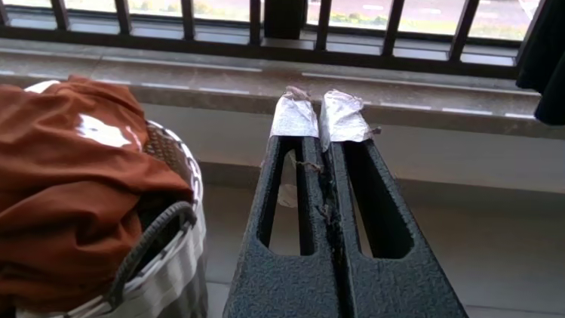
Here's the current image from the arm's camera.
closer one (the laundry basket at (145, 304), pixel (369, 26)) = the laundry basket at (145, 304)
camera range to pixel (496, 250) = 1031 mm
camera range to pixel (450, 81) = 950 mm
